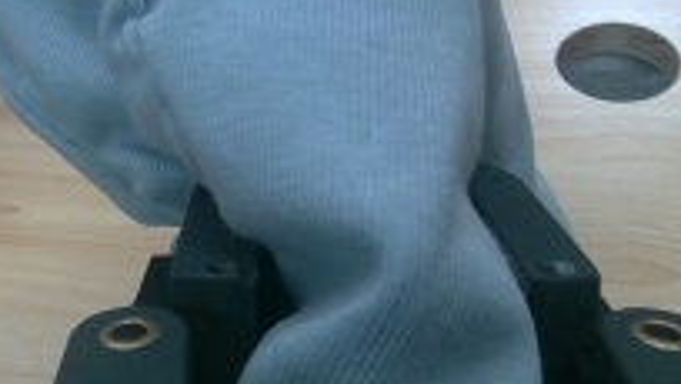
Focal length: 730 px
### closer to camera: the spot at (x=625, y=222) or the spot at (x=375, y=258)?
the spot at (x=375, y=258)

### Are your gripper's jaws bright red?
No, the jaws are black or very dark.

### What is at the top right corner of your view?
It looks like a round hole in the table's surface.

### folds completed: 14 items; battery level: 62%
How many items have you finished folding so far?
14 items

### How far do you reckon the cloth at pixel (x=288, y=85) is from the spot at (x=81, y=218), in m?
approx. 0.253 meters

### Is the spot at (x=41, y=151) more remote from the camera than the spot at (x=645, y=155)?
yep

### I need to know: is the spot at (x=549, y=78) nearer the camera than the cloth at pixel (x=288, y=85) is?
nope

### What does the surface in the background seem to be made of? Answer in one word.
Wood

